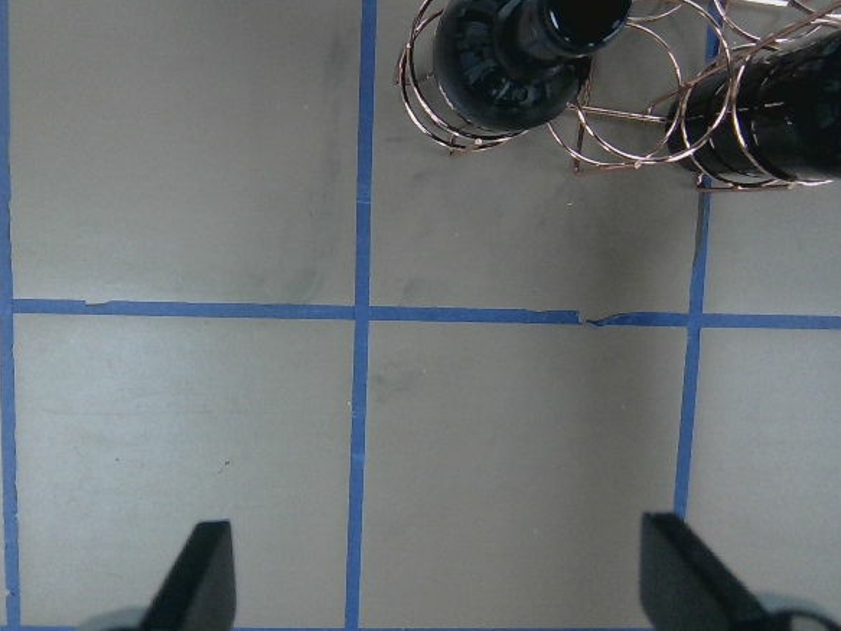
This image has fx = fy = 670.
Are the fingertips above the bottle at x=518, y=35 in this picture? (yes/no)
no

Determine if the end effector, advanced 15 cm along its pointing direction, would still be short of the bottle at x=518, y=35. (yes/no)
no

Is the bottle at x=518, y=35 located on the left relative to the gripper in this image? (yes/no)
no

